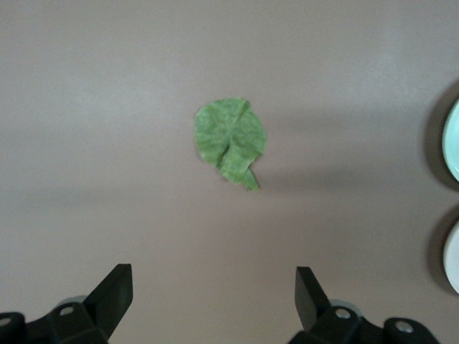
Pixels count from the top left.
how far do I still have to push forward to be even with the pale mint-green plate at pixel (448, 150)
approx. 266 mm
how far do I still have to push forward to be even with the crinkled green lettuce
approx. 273 mm
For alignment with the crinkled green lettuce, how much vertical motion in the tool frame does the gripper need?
up 99 mm
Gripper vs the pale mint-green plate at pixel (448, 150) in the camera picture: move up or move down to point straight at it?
up
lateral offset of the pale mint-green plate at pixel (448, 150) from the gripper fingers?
right 342 mm
